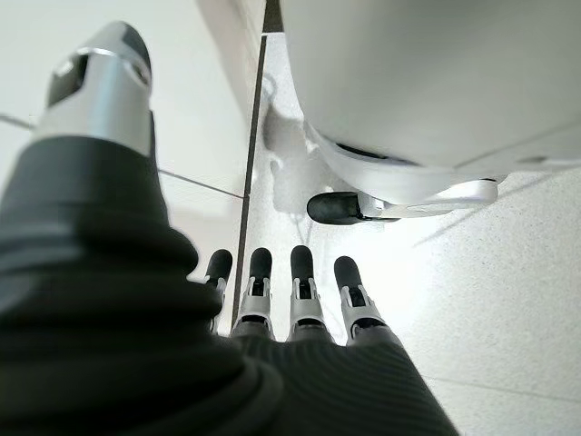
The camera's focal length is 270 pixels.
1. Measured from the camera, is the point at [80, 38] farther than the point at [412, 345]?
no
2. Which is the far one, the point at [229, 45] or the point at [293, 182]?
point at [293, 182]
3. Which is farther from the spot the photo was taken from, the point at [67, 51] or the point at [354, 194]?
point at [354, 194]
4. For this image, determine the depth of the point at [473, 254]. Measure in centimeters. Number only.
52.1
